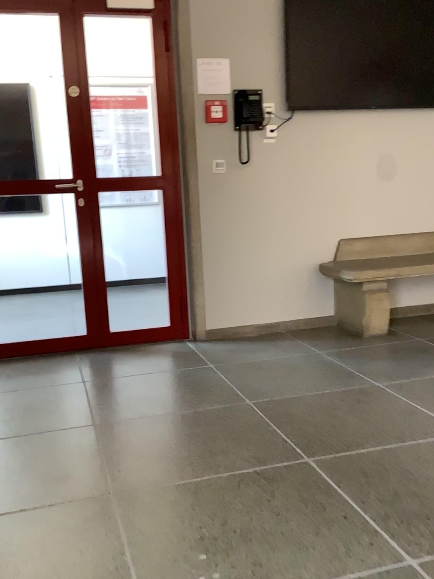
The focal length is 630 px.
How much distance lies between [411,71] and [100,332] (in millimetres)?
2779

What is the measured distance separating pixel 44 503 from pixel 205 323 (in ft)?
7.49

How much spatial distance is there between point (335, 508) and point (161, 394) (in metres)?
1.35

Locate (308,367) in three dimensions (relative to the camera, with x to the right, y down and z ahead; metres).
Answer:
(0.51, 0.43, 3.45)

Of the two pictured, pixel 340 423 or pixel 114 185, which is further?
pixel 114 185

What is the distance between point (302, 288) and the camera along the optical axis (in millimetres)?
4424

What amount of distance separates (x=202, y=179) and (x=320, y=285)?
114cm

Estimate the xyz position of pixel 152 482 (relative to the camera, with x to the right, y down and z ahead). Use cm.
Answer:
(-22, 67, 217)

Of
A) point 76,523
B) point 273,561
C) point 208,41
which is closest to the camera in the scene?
point 273,561

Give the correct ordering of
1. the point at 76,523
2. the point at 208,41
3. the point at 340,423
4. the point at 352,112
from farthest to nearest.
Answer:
the point at 352,112, the point at 208,41, the point at 340,423, the point at 76,523

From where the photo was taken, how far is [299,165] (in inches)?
169

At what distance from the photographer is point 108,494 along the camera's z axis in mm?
2099

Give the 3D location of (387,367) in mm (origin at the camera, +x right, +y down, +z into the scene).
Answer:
(932, 427, 3394)

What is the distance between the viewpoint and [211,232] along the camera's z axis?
4.19 m

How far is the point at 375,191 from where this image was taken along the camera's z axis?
14.7 feet

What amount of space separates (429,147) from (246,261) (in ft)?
5.20

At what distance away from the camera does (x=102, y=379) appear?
3412 millimetres

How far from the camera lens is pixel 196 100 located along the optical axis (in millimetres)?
4026

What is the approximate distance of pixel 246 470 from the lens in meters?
2.23

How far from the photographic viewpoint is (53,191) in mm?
3986

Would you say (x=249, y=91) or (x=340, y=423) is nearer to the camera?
(x=340, y=423)

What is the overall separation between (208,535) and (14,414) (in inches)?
56.7

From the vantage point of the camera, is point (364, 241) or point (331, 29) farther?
point (364, 241)
